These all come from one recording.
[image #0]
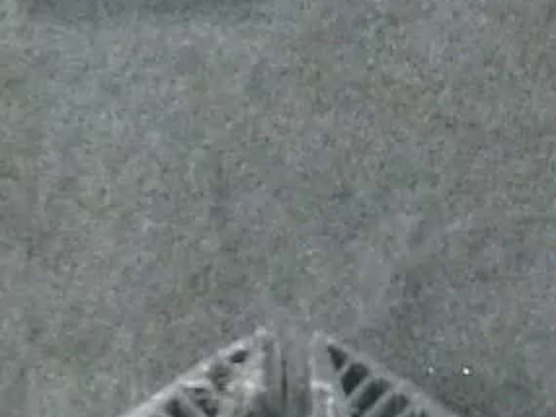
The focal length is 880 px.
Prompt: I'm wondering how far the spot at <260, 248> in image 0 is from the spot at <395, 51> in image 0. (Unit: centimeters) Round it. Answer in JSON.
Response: {"estimate_cm": 5}

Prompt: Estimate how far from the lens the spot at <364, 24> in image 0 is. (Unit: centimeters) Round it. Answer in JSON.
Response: {"estimate_cm": 18}

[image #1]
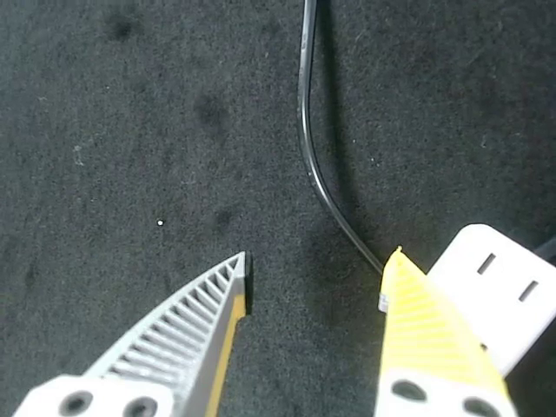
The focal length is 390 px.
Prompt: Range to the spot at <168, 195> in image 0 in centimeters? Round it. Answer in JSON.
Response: {"estimate_cm": 16}

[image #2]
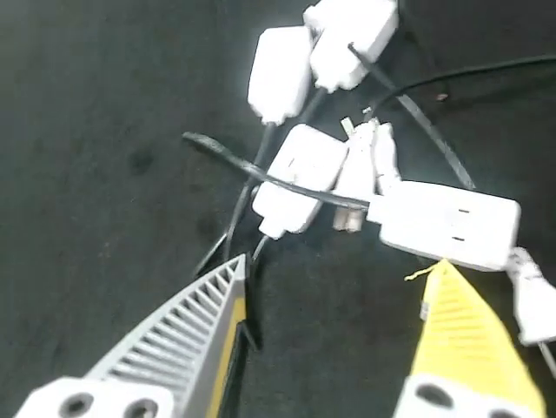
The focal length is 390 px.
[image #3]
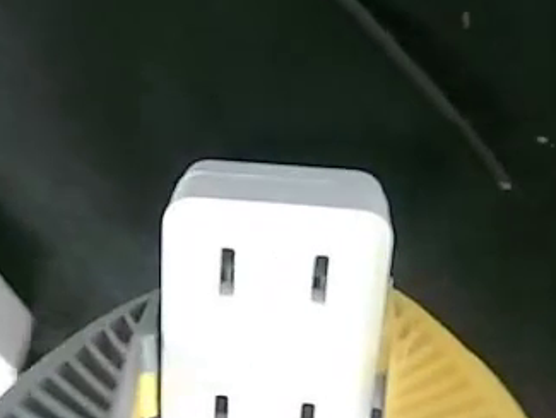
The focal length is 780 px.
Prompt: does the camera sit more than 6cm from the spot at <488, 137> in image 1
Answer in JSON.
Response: {"estimate": true}

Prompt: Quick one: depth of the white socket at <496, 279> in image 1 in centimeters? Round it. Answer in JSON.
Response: {"estimate_cm": 11}

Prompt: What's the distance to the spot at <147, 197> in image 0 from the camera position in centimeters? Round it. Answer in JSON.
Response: {"estimate_cm": 16}

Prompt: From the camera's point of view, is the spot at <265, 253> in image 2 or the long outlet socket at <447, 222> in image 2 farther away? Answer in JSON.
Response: {"estimate": "spot at <265, 253> in image 2"}

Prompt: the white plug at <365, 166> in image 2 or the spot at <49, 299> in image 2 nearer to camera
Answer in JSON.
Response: {"estimate": "white plug at <365, 166> in image 2"}

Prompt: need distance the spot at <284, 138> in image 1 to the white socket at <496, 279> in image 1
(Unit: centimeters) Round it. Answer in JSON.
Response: {"estimate_cm": 9}

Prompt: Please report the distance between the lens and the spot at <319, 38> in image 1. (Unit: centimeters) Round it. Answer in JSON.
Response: {"estimate_cm": 15}

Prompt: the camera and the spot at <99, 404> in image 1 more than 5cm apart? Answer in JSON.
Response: {"estimate": true}

